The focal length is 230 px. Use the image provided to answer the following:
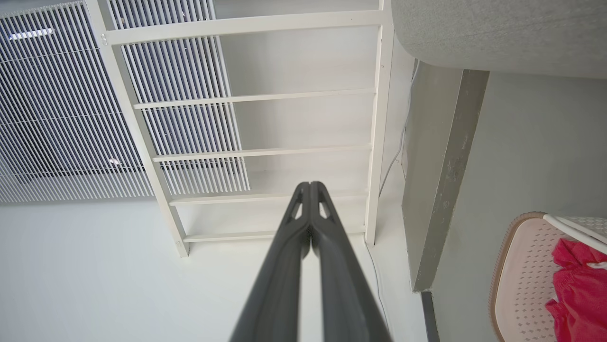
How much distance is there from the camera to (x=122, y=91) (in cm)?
73.1

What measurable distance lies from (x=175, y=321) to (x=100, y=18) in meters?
1.13

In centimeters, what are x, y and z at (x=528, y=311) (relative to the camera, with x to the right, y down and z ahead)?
(42.1, 27.2, 41.6)

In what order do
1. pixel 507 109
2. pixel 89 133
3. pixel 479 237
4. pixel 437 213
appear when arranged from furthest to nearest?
pixel 89 133 → pixel 437 213 → pixel 479 237 → pixel 507 109

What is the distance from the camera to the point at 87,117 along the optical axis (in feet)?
3.01

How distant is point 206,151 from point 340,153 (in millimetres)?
581

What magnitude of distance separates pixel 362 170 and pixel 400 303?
593 millimetres

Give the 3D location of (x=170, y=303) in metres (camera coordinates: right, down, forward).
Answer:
(-0.584, 0.579, 0.965)

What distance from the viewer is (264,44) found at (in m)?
0.91

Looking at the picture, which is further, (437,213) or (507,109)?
(437,213)

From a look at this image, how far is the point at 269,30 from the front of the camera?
677mm

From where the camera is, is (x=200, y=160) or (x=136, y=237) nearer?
(x=200, y=160)

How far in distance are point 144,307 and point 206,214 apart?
1.514ft

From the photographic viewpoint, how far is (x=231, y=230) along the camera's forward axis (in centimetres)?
105.2

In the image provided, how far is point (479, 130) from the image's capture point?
645 mm

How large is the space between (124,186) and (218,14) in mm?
905

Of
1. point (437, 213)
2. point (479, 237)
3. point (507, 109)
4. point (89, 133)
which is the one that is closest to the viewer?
point (507, 109)

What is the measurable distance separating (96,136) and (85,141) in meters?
0.07

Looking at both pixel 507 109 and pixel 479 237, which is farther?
pixel 479 237

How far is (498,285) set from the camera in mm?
422

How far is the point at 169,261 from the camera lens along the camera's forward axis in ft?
3.38

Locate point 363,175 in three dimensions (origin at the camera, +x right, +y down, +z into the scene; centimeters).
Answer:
(27.8, 3.4, 113.4)

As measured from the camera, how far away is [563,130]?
41.3 centimetres
